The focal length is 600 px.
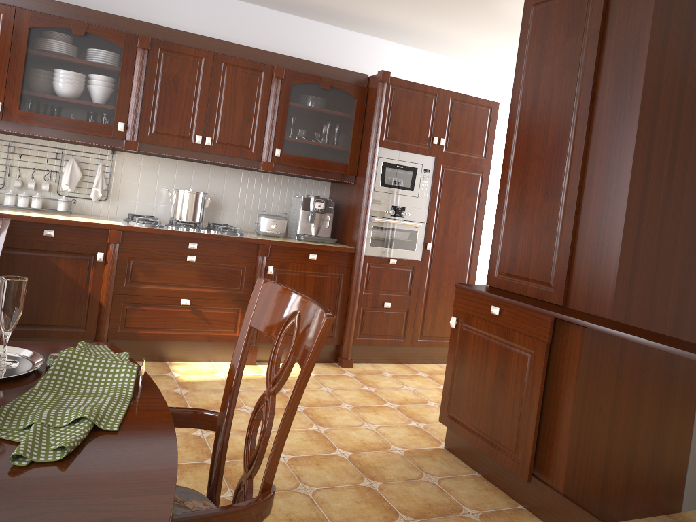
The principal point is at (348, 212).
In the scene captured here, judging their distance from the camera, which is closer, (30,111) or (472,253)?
(30,111)

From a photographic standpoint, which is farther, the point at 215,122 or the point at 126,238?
the point at 215,122

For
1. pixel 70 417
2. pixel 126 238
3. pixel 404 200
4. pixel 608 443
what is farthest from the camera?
pixel 404 200

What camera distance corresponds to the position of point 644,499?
7.95 ft

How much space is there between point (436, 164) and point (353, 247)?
34.3 inches

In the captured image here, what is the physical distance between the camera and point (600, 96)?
2442 mm

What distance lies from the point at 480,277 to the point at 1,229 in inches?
169

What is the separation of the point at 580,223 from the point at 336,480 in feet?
4.70

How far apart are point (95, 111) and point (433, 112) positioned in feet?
7.41

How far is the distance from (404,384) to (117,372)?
10.2 feet

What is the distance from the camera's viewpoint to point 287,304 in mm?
1040

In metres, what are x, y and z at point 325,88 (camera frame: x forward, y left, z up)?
(4.10, 0.15, 0.85)

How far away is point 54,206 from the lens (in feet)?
12.7

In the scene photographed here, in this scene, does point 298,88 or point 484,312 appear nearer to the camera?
point 484,312

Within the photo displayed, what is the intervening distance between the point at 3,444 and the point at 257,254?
3.12 m

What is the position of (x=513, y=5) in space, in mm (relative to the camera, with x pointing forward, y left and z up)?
(3673, -1012, 1271)

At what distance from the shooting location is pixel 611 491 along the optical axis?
2337mm

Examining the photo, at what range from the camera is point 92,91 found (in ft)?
11.5

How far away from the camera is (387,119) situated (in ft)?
13.8

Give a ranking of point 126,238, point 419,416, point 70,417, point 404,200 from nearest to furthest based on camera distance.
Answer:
1. point 70,417
2. point 419,416
3. point 126,238
4. point 404,200

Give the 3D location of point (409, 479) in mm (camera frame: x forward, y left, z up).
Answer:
(2497, -256, -1108)

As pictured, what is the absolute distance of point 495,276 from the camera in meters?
2.87

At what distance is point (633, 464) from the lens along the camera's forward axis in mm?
2380
